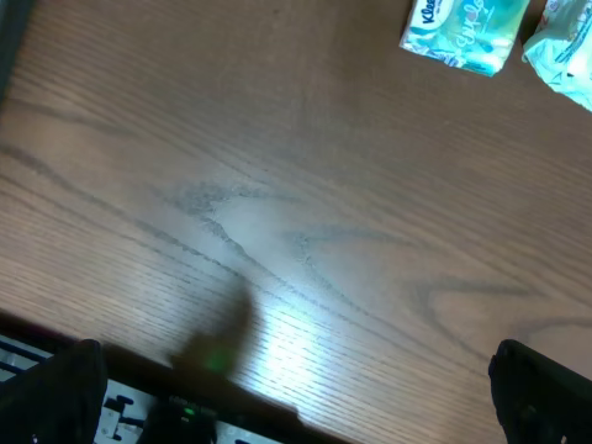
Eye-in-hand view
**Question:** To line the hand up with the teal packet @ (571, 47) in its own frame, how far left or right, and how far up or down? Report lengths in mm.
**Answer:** right: 182 mm, up: 61 mm

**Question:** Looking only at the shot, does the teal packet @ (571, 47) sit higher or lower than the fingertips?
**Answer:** higher

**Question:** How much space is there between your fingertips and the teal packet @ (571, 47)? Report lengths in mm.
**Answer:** 286 mm

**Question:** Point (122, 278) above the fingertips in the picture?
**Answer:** yes

